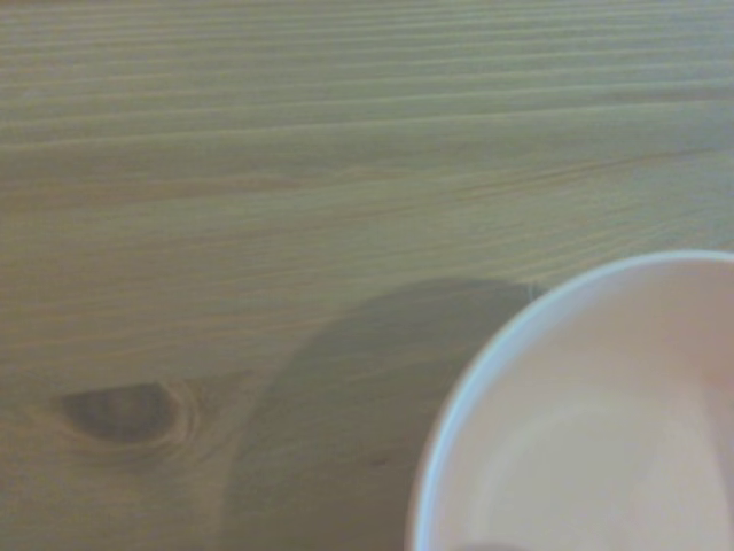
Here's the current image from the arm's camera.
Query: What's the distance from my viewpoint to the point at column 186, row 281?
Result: The point at column 186, row 281 is at a depth of 20.1 cm.
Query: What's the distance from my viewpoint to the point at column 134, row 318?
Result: The point at column 134, row 318 is at a depth of 19.6 cm.
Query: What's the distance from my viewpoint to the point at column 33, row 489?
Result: The point at column 33, row 489 is at a depth of 17.9 cm.
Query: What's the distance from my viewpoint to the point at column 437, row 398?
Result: The point at column 437, row 398 is at a depth of 20.4 cm.
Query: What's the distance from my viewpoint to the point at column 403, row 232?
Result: The point at column 403, row 232 is at a depth of 21.9 cm.
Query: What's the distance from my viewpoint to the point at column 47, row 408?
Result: The point at column 47, row 408 is at a depth of 18.5 cm.
